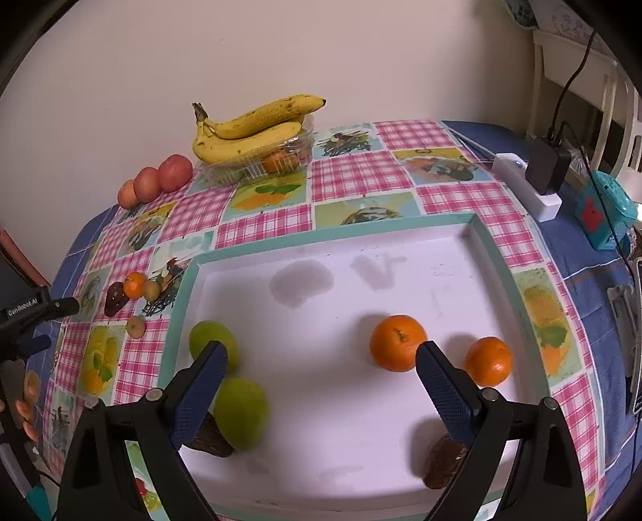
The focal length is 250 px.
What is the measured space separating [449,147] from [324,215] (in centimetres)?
25.9

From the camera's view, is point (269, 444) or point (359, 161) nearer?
point (269, 444)

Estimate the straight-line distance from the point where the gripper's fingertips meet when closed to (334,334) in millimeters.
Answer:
62

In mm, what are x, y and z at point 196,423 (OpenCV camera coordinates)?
(-46, 55, 71)

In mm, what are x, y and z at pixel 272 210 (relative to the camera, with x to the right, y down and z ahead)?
(-58, -78, 287)

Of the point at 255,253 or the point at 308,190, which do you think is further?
the point at 308,190

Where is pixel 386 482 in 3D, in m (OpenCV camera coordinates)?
(0.045, 0.139, 0.117)

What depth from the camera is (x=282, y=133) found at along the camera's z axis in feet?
1.012

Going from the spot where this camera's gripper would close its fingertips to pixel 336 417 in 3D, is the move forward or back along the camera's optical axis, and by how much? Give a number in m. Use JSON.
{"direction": "forward", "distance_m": 0.022}

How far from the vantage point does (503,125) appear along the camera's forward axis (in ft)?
1.195

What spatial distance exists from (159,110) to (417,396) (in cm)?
63.6

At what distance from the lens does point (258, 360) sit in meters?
0.188

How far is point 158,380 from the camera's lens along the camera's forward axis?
0.161m

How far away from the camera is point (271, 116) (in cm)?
30.9

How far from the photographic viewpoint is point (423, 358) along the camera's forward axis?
0.098 m

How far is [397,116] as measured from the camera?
1.294 ft

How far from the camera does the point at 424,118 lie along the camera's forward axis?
1.283 feet

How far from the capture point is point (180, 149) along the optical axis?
43.7cm

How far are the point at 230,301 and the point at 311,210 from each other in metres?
0.133

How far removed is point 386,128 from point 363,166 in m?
0.148

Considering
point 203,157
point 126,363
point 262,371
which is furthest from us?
point 203,157

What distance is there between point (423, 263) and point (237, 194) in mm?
273

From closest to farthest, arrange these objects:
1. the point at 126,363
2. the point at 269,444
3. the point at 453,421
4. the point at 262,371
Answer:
the point at 453,421 < the point at 269,444 < the point at 262,371 < the point at 126,363

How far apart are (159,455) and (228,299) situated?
0.198m

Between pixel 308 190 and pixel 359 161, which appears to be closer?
pixel 308 190

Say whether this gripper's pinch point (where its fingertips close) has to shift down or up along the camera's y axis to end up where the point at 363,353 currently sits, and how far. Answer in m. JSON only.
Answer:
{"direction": "down", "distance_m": 0.022}

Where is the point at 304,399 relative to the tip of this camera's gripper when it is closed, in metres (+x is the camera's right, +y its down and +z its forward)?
(-0.012, 0.054, 0.034)
